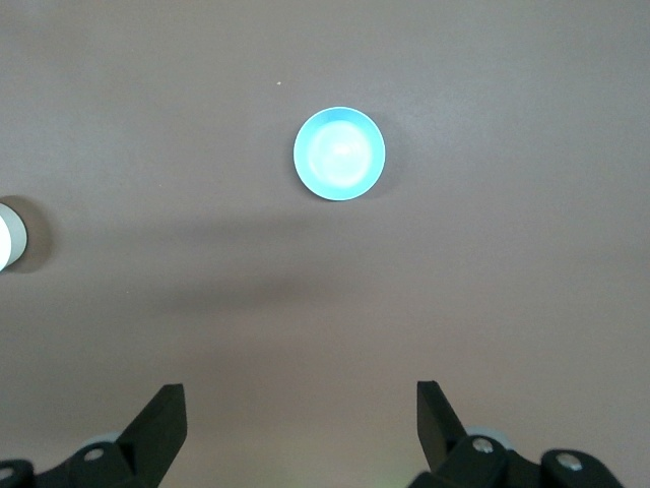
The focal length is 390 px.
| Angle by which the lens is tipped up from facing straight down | 11 degrees |
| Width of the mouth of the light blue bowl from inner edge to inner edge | 11.3 centimetres |
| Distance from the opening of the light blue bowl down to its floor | 1.7 centimetres |
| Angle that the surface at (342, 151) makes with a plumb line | 89 degrees |
